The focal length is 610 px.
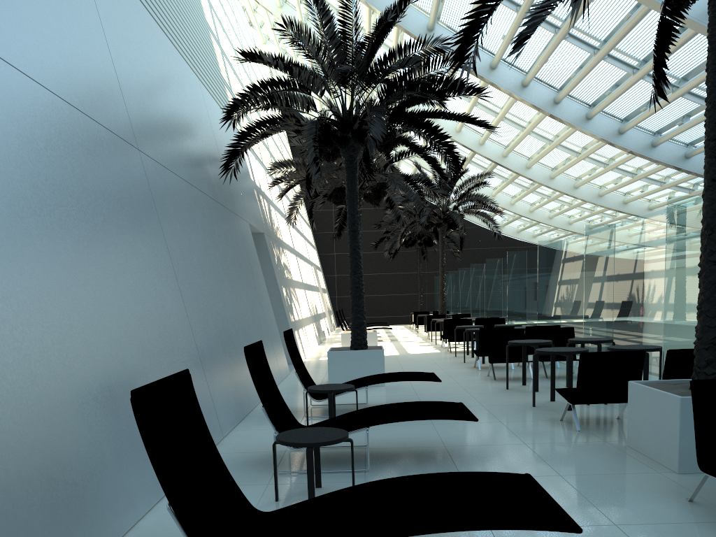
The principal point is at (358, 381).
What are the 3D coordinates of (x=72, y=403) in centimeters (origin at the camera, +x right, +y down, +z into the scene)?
(-181, 13, 387)

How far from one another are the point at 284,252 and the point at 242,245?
6.85 m

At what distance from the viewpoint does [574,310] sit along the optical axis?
12.4m

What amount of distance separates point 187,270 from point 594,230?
689cm

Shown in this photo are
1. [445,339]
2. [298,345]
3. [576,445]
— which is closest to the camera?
[576,445]

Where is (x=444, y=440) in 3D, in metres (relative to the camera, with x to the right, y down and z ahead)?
(0.93, 0.62, 6.53)

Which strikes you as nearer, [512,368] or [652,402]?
[652,402]

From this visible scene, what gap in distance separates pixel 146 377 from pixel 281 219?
15.3 metres

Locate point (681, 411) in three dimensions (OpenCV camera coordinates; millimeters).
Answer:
(2641, 241, 4979)

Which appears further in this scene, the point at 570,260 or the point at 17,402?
the point at 570,260

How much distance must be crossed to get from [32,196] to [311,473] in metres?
2.64

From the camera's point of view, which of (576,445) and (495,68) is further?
(495,68)

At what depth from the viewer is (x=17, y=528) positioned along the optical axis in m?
3.04

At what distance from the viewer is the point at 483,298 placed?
2170 centimetres

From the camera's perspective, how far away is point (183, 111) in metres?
9.27

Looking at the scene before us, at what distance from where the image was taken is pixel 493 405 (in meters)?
8.51

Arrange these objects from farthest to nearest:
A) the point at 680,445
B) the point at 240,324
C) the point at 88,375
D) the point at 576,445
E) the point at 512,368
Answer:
the point at 512,368 > the point at 240,324 > the point at 576,445 > the point at 680,445 > the point at 88,375

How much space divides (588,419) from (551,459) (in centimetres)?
200

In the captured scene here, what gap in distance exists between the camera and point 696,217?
752cm

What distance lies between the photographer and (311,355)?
57.0 ft

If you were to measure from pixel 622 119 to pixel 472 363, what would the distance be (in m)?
8.36

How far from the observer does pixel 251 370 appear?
5.33 meters

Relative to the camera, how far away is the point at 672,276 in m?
7.62
